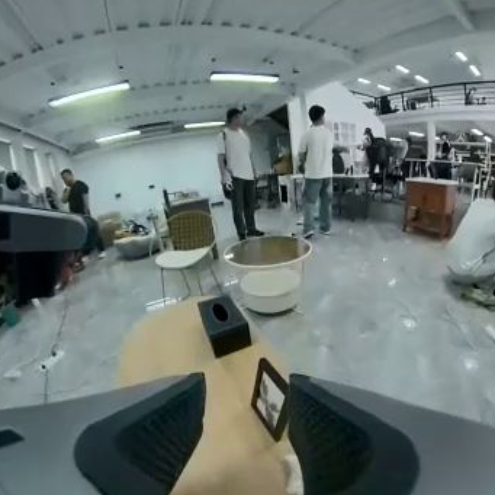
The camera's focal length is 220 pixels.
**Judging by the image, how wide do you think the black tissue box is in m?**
0.120 m wide.

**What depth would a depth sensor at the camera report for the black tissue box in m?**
I'd estimate 0.642 m.

